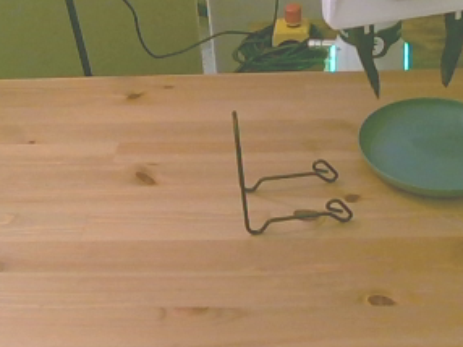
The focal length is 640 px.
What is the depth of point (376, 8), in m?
0.709
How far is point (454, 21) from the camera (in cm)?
73.5
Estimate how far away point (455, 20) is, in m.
0.735
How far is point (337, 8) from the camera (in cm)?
70.2
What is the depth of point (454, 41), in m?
0.747
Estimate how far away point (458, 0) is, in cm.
71.6
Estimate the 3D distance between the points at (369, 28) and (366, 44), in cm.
2.0
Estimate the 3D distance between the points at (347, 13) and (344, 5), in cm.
1.0
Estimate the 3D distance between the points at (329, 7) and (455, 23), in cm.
15.4
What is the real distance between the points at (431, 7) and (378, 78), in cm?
10.3
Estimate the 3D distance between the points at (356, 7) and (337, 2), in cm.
2.4
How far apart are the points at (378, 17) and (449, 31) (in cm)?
9.2
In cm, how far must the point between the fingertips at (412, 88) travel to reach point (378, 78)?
5.3
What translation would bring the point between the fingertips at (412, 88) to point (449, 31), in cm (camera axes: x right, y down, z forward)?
3.4, -6.4, -4.2
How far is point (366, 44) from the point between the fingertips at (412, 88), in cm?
9.1
